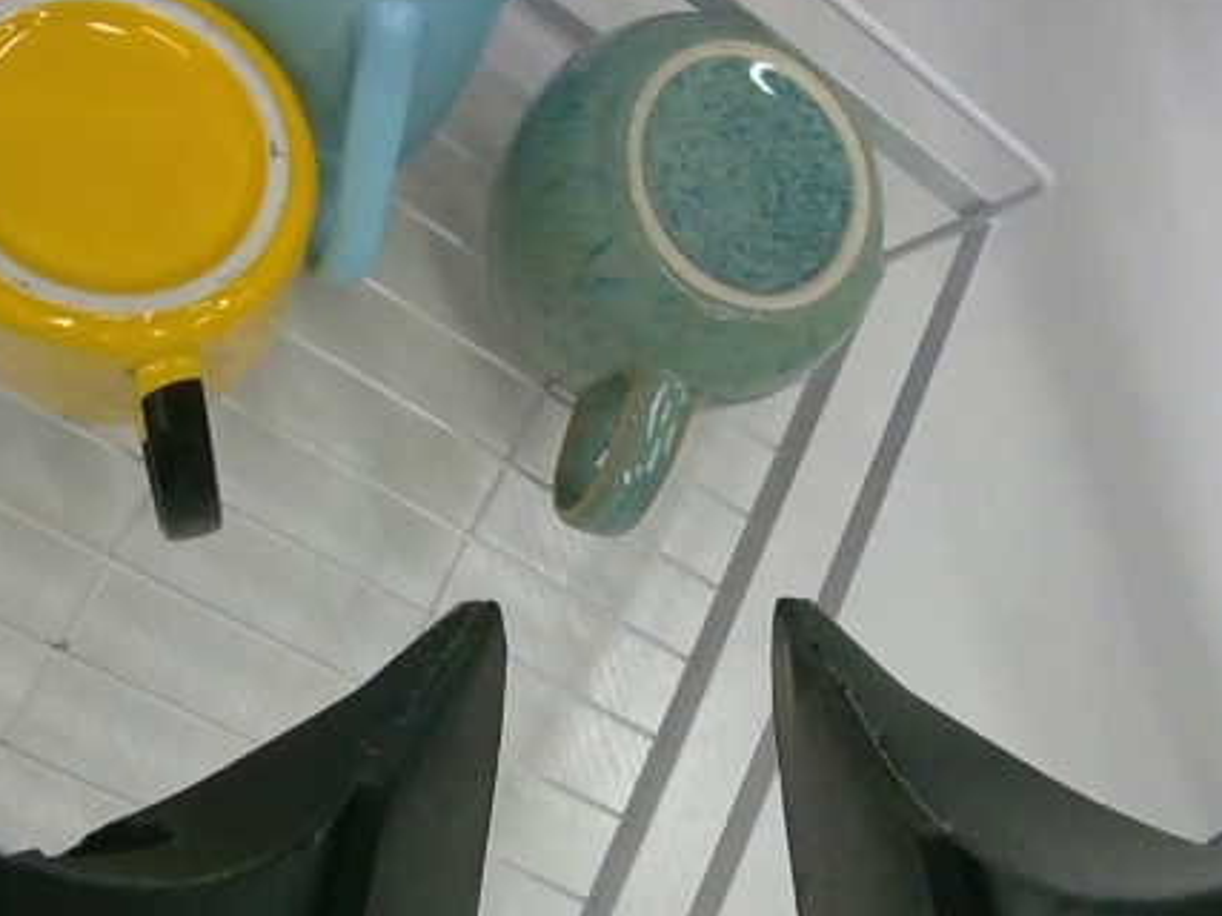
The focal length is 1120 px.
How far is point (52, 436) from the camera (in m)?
0.331
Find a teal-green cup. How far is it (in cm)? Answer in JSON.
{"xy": [685, 247], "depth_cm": 27.4}
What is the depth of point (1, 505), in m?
0.325
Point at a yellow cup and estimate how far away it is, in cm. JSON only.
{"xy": [101, 176], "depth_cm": 22.3}
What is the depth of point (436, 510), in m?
0.374
